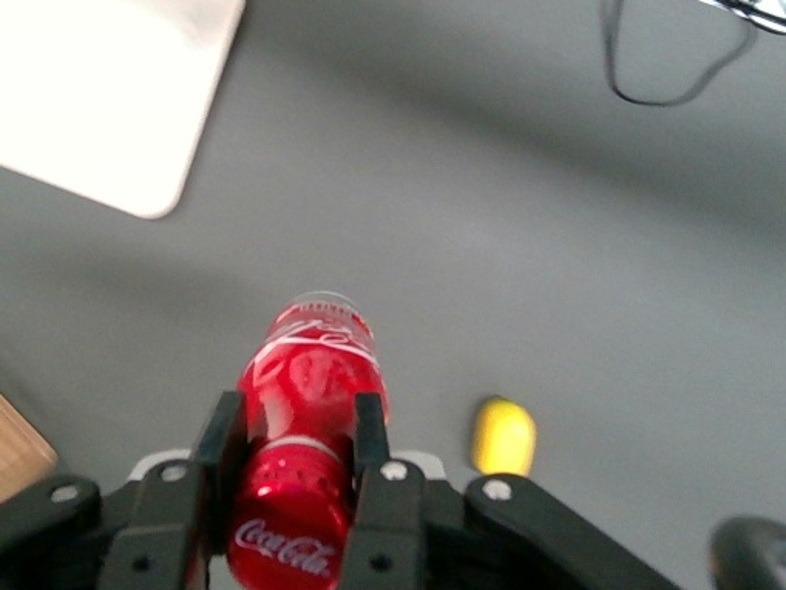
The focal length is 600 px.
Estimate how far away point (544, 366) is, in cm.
61.2
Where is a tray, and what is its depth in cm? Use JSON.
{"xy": [30, 65], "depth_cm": 60.5}
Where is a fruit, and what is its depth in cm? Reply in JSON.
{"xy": [504, 434], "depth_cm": 57.4}
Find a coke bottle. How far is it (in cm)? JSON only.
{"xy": [304, 444], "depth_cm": 13.0}
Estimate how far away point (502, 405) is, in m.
0.593
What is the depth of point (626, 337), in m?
0.607
